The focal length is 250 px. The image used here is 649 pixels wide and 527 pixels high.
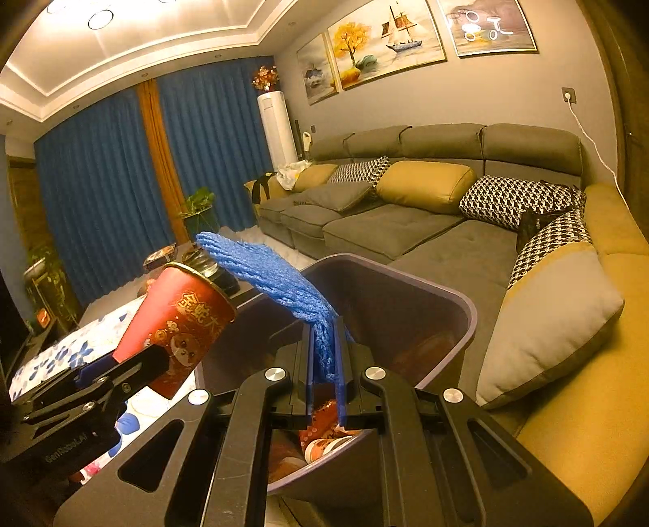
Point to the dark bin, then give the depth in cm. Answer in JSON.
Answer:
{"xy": [454, 300], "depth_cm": 18.7}

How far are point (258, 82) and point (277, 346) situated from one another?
11.232 ft

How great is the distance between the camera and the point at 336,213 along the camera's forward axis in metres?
1.600

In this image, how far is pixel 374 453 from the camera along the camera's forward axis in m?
0.130

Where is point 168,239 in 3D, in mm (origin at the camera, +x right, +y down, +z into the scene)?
(-1924, -318, 2708)

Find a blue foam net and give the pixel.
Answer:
[276, 276]

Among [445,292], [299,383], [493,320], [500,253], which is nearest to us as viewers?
[299,383]

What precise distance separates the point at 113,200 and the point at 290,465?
3290 mm

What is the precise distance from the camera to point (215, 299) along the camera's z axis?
0.152 m

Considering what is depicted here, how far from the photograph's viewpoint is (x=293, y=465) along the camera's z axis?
26.5 cm

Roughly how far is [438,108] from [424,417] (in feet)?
6.393

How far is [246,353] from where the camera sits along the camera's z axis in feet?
0.998

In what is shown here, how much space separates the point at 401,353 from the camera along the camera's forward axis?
0.291 meters

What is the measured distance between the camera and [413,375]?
0.938 feet

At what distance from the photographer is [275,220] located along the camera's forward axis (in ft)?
7.142

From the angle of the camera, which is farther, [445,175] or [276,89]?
[276,89]

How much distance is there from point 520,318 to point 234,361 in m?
0.450

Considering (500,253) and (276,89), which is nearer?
(500,253)

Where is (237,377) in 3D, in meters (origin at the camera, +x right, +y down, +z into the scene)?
(-0.110, 0.146, 0.289)
